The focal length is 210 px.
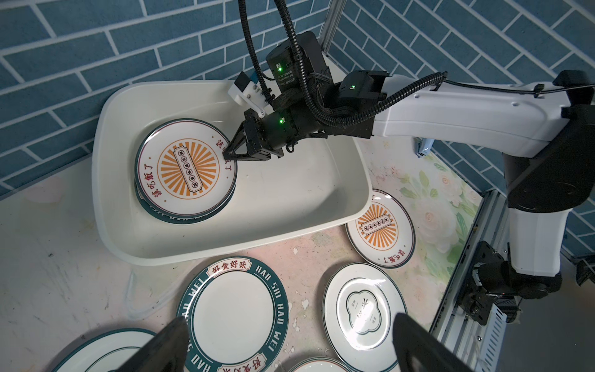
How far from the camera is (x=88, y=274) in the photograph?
1.094 ft

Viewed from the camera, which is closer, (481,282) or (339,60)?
(481,282)

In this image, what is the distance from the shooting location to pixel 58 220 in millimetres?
351

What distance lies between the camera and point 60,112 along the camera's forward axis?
1.113 ft

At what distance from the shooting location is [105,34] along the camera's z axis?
313 mm

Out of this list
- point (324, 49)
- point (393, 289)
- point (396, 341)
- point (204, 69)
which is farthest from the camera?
point (324, 49)

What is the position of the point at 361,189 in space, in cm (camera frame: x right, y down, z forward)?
(15.0, -2.6, 43.8)

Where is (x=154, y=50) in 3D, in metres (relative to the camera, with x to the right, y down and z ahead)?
(-0.243, -0.258, 0.378)

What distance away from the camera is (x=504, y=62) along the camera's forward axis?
0.500 metres

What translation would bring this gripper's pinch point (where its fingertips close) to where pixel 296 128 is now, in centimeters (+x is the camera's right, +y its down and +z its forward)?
(1.1, -15.9, 23.3)

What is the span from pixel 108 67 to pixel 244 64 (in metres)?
0.313

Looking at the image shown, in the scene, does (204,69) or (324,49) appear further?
(324,49)

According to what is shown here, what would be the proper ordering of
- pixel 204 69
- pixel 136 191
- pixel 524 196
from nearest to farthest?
pixel 524 196, pixel 136 191, pixel 204 69

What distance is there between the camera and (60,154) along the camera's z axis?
0.382 meters

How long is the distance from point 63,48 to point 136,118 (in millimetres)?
120

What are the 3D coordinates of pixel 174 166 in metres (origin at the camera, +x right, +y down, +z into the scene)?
(-0.220, -0.065, 0.400)

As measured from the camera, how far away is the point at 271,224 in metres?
0.433

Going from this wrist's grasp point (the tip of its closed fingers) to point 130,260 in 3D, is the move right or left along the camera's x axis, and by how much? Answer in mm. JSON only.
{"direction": "left", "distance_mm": 210}

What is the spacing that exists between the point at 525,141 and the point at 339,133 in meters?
0.196

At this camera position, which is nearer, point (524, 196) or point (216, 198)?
point (524, 196)

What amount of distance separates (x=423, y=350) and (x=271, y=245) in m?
0.362

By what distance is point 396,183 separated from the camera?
569 millimetres

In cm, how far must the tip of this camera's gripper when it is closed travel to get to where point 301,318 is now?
32.6

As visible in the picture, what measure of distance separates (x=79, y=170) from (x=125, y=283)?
0.223m

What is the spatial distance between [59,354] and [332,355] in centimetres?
41.3

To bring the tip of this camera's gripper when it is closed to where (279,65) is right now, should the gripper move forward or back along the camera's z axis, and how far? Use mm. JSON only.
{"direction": "forward", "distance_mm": 177}

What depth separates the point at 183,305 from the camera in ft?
1.101
